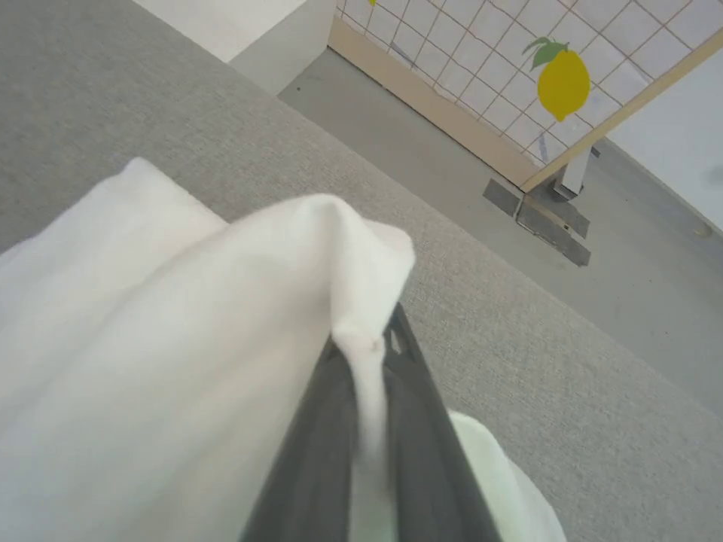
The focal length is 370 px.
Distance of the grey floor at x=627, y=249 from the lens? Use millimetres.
about 795 millimetres

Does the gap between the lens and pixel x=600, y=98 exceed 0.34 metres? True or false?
true

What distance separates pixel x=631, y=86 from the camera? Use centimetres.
about 50.1 centimetres

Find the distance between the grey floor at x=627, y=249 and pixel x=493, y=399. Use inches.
about 31.9 inches

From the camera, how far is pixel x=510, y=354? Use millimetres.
about 188 millimetres

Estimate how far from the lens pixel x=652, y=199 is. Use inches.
about 32.5 inches

